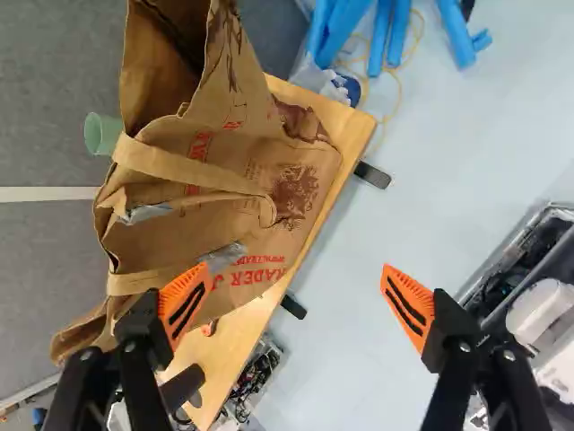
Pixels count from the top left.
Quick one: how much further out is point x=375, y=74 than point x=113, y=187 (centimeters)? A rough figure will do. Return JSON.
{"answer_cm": 78}
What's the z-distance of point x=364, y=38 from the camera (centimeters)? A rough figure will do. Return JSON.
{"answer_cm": 96}
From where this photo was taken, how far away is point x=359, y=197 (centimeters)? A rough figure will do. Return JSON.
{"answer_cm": 107}
